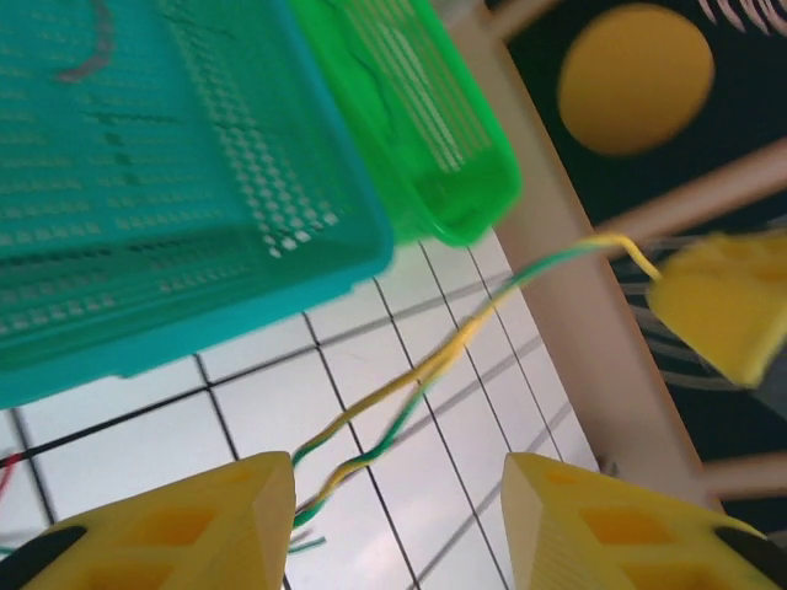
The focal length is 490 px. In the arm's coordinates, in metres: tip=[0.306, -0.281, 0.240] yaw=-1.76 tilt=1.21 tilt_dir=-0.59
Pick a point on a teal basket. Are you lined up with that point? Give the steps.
Teal basket: pixel (189, 199)
Spot straight below the gripper: (53, 552)
Offset right in the image ≈ 0.009 m
Offset up in the image ≈ 0.227 m
Image right, in the arm's axes = (cos(yaw), sin(yaw)) = (cos(-1.76), sin(-1.76)) = (-0.188, -0.982)
Image up, in the arm's axes = (-sin(yaw), cos(yaw)) = (0.982, -0.188)
Move = offset right * image right + offset up * image up = 0.009 * (-0.188, -0.982) + 0.227 * (0.982, -0.188) = (0.221, -0.052) m
Goal = tip + move = (0.306, -0.281) + (0.221, -0.052) = (0.527, -0.333) m
Distance to move = sqrt(0.221^2 + (-0.052)^2) = 0.227 m
Lined up (within 0.02 m)? 0.227 >= 0.02, so no
